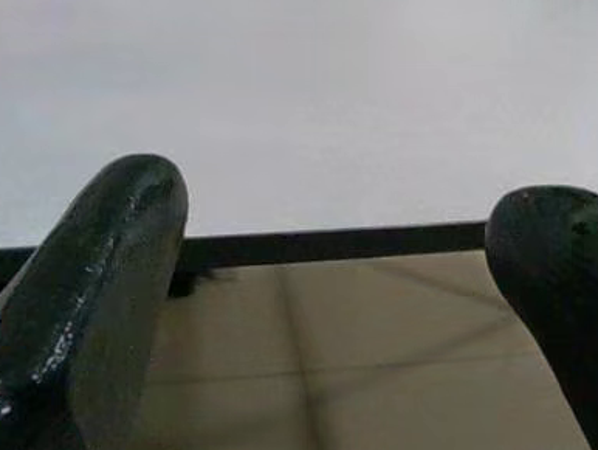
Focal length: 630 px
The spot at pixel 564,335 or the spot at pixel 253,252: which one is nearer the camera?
The spot at pixel 564,335.
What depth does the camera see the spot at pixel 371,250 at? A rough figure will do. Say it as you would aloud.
Twenty-six centimetres.
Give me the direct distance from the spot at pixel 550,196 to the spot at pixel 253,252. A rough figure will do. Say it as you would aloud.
Seventeen centimetres.
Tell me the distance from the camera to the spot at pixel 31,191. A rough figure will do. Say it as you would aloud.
Twenty-seven centimetres.
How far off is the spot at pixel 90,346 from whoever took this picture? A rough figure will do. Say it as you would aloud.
Six centimetres.
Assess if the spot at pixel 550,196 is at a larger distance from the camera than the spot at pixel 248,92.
No.
